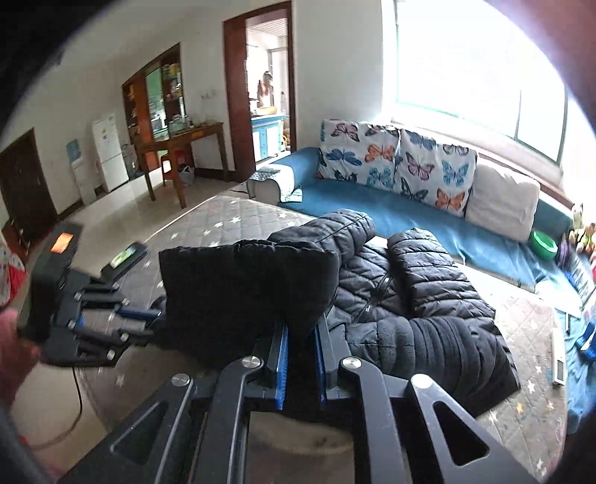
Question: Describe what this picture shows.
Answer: A black puffer jacket lies on a patterned covered surface in a living room, with gripper jaws reaching toward it and a blue sofa with butterfly cushions behind.

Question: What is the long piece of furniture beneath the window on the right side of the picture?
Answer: It is a sofa with a blue cover.

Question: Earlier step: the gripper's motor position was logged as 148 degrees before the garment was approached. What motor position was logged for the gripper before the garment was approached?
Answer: The logged motor position was 148 degrees.

Question: Quick sanity check: the black jacket at [405, 293] more than 54 cm out from the camera?
Answer: no

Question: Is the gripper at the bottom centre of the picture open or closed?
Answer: Slightly open

Question: So which is further, the spot at pixel [134, 287] or the spot at pixel [297, 450]?
Answer: the spot at pixel [134, 287]

Question: Compute the depth of the spot at pixel [430, 273] in camera coordinates. A rough figure will do.
Answer: 33 cm

